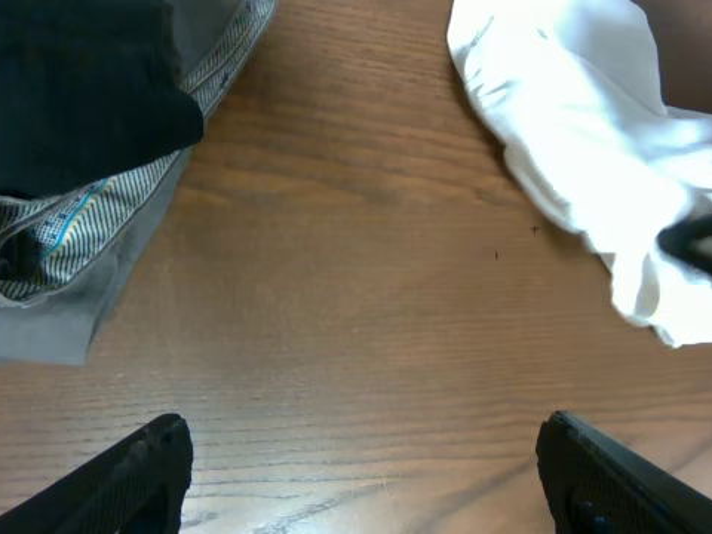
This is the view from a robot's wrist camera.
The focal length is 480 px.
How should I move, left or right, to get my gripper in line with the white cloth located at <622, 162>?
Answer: Right.
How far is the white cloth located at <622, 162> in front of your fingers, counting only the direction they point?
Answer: 25.6 cm.
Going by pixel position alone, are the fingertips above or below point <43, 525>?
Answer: Above.
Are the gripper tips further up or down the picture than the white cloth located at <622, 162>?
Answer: Down.
